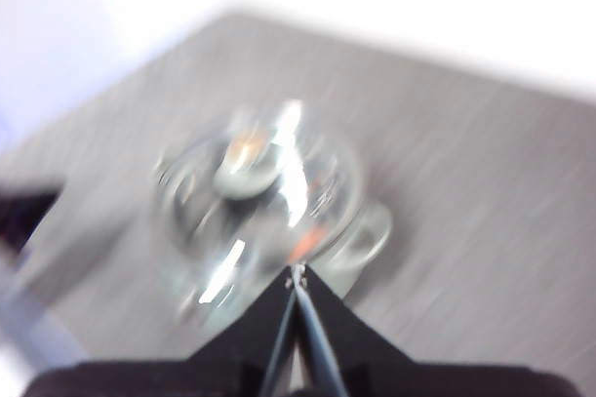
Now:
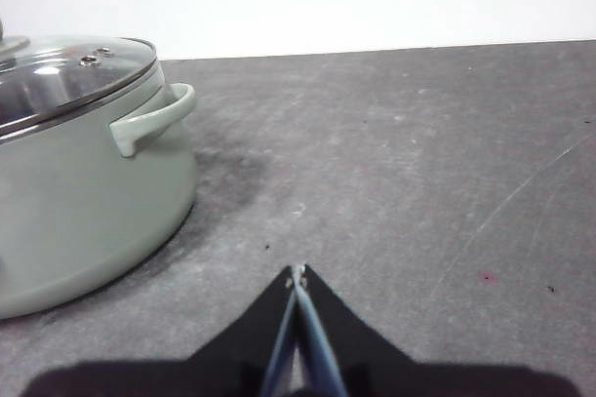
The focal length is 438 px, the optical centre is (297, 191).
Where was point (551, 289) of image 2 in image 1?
out of view
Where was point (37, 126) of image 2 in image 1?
hidden
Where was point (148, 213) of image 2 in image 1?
hidden
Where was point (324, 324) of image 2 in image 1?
on the gripper
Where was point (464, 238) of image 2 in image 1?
hidden
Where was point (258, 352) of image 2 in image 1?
on the gripper
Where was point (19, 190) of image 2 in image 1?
hidden
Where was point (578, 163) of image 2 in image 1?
out of view
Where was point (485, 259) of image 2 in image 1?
out of view
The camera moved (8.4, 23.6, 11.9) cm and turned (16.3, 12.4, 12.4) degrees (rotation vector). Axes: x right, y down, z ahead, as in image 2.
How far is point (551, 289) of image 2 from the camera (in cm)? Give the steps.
Same point in image 1: out of view, so can't triangulate
Depth ~ 27.2 cm
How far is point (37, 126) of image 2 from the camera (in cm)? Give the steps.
Same point in image 1: hidden, so can't triangulate
Depth ~ 25.0 cm
